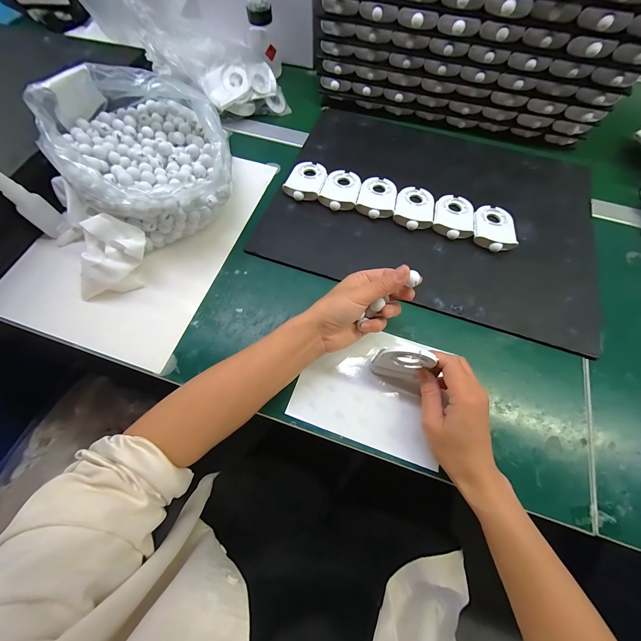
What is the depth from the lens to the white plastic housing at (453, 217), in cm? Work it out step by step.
Edge pixels: (451, 195), (451, 240)
Actual span parallel to the image plane ≈ 6.9 cm
Span in pixels = 240 − 195 = 45 px
Focal length ≈ 270 px
Distance = focal length × actual span ÷ span in pixels = 270 × 6.9 ÷ 45 = 41.4 cm
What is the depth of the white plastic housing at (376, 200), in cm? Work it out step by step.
Edge pixels: (375, 177), (375, 219)
Actual span parallel to the image plane ≈ 6.6 cm
Span in pixels = 219 − 177 = 42 px
Distance = focal length × actual span ÷ span in pixels = 270 × 6.6 ÷ 42 = 42.4 cm
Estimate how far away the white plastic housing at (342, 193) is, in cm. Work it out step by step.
Edge pixels: (345, 171), (333, 211)
Actual span parallel to the image plane ≈ 6.6 cm
Span in pixels = √((345 − 333)² + (211 − 171)²) = 42 px
Distance = focal length × actual span ÷ span in pixels = 270 × 6.6 ÷ 42 = 42.4 cm
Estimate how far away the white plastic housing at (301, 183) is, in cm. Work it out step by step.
Edge pixels: (284, 182), (324, 182)
Actual span parallel to the image plane ≈ 6.5 cm
Span in pixels = 324 − 284 = 40 px
Distance = focal length × actual span ÷ span in pixels = 270 × 6.5 ÷ 40 = 43.9 cm
